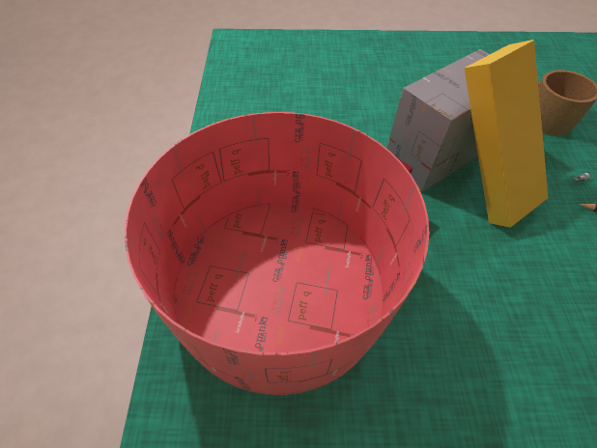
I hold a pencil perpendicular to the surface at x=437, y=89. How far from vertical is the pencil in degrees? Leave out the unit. 0
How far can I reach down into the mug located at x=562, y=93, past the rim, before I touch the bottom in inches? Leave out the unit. 2.1
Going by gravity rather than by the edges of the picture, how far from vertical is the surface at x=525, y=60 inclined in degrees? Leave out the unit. 35
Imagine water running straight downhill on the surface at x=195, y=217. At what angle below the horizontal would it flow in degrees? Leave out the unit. 85
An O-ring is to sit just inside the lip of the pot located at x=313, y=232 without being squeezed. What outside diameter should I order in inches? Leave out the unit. 9.1
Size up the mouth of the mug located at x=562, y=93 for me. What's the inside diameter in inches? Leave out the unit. 2.5
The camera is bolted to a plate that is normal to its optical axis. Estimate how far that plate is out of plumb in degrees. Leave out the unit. 53
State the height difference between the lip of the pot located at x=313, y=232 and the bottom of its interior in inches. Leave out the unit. 5.1
